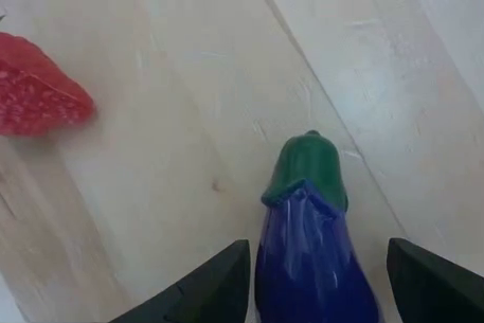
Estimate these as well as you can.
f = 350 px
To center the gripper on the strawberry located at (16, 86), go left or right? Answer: Left.
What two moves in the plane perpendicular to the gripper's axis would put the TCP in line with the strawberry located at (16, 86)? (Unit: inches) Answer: Left: 3.6 in, up: 2.0 in.
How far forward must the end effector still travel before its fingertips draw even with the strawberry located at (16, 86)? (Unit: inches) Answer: Approximately 0.4 in.
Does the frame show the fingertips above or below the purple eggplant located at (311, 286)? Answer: Above.
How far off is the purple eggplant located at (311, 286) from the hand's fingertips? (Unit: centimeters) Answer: Approximately 1.6 cm.
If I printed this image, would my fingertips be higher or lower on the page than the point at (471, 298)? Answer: Higher.
